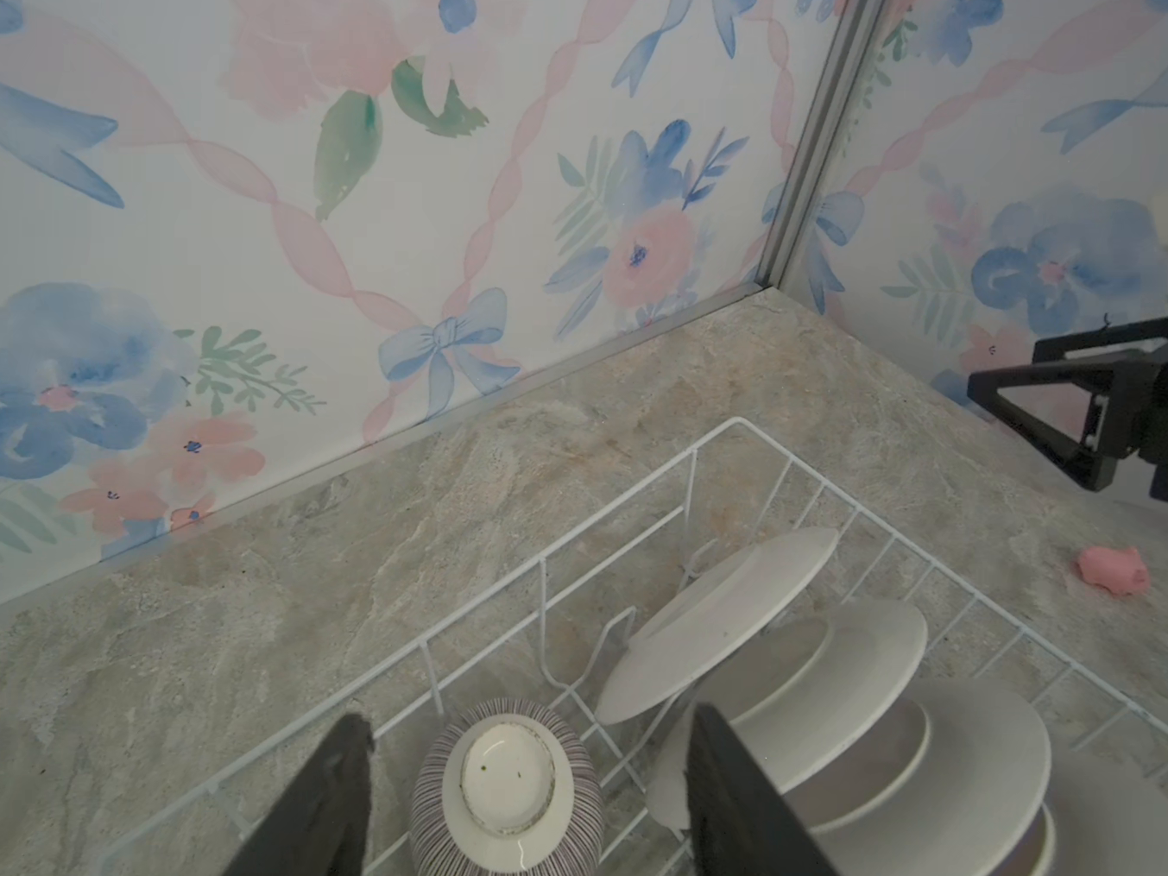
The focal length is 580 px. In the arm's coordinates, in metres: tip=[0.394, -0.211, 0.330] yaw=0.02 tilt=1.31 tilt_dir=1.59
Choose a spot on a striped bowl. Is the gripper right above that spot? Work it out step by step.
Striped bowl: at (508, 811)
Where the gripper would land: below the image
Offset right in the image ≈ 0.001 m
Offset up in the image ≈ 0.055 m
Image right, in the arm's axes = (cos(yaw), sin(yaw)) = (cos(0.02), sin(0.02)) = (1.000, 0.020)
Image up, in the arm's axes = (-sin(yaw), cos(yaw)) = (-0.020, 1.000)
Move = offset right * image right + offset up * image up = 0.001 * (1.000, 0.020) + 0.055 * (-0.020, 1.000) = (0.000, 0.055) m
Target = tip + move = (0.394, -0.211) + (0.000, 0.055) = (0.394, -0.156) m
Distance to move = sqrt(0.000^2 + 0.055^2) = 0.055 m
Lined up (within 0.02 m)? 0.055 >= 0.02, so no
